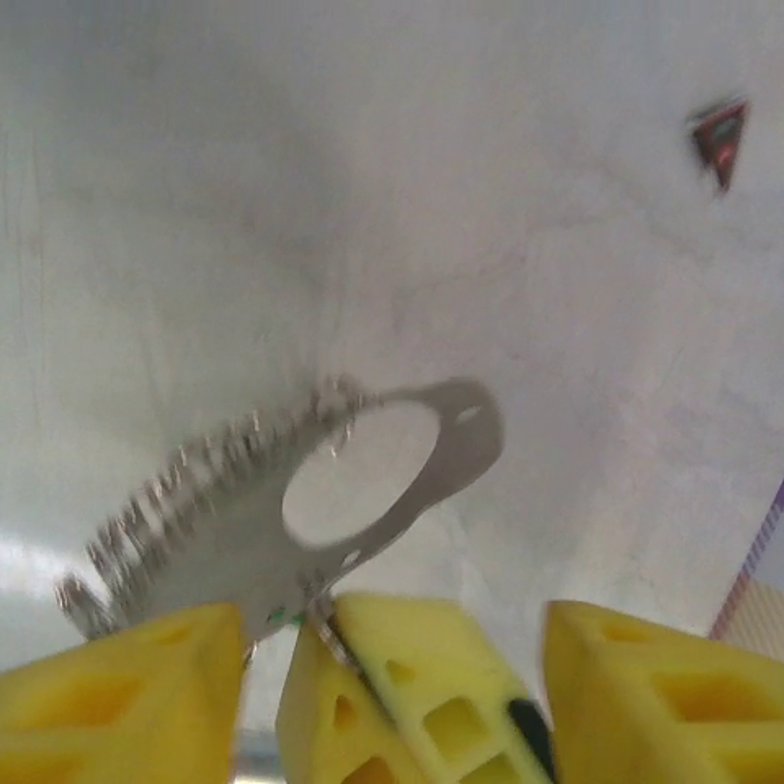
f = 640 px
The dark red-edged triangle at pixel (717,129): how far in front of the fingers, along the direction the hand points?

About 38.1 centimeters, forward only.

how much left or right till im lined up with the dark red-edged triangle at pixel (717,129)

Best guess: 21.6 centimeters right.

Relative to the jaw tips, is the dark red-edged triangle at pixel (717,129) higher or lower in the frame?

In the frame, the dark red-edged triangle at pixel (717,129) appears higher than the jaw tips.

